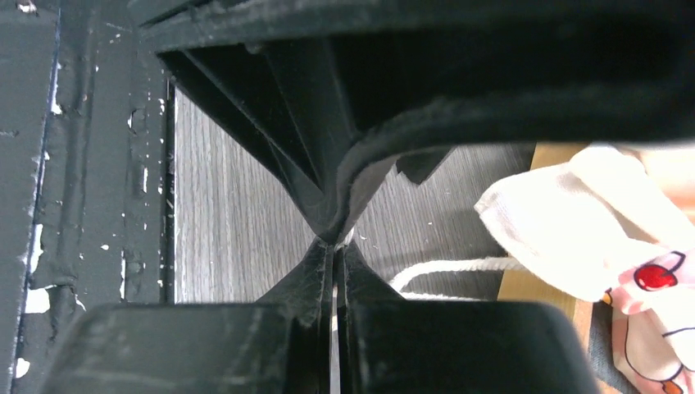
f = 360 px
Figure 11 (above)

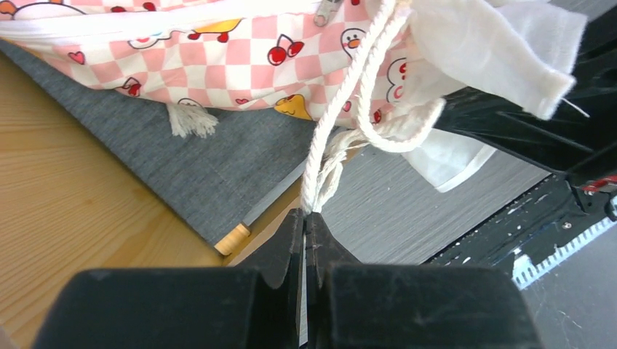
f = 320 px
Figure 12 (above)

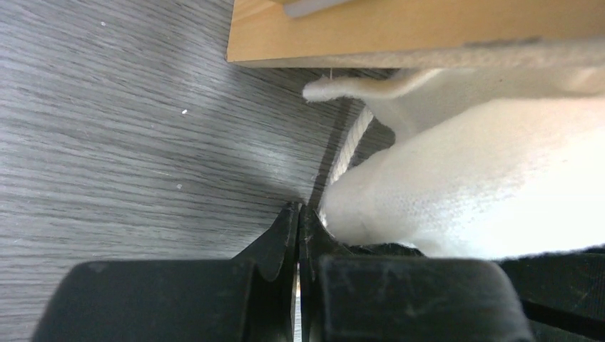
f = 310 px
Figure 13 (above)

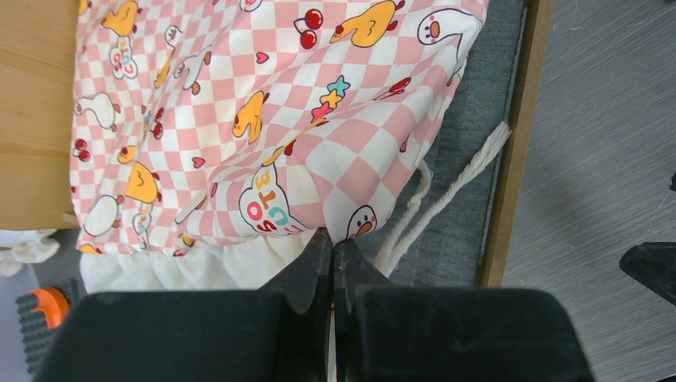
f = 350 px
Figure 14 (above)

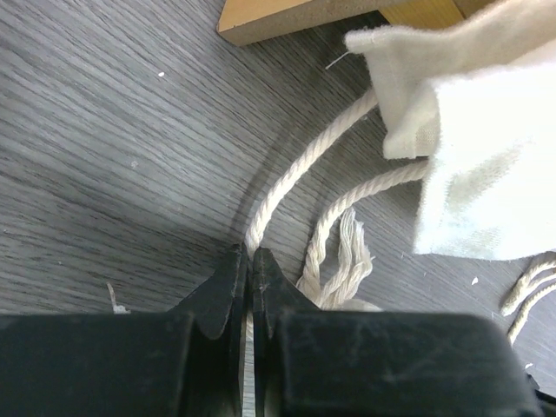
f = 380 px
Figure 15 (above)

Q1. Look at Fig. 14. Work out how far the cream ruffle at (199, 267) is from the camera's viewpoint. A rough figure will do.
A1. About 30 cm from the camera.

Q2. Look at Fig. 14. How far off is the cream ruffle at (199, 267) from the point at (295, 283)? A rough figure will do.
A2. ~24 cm

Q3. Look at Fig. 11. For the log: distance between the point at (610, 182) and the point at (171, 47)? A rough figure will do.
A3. Estimated: 19 cm.

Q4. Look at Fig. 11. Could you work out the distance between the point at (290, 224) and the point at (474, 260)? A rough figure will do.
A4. That's roughly 13 cm.

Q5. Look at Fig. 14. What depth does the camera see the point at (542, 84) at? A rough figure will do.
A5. Somewhere near 34 cm.

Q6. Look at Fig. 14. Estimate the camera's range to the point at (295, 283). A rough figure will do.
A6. It's roughly 8 cm from the lens.

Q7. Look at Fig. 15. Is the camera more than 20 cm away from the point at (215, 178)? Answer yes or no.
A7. No

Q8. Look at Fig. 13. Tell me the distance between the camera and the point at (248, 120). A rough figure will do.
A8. 13 cm.

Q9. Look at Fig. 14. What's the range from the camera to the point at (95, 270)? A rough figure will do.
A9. The camera is 35 cm from the point at (95, 270).

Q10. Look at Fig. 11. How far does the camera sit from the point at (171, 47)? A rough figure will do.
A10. It's roughly 7 cm from the lens.

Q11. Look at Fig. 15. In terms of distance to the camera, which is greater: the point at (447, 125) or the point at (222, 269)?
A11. That's the point at (222, 269).

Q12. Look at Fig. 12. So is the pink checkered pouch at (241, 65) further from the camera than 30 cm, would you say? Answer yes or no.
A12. No

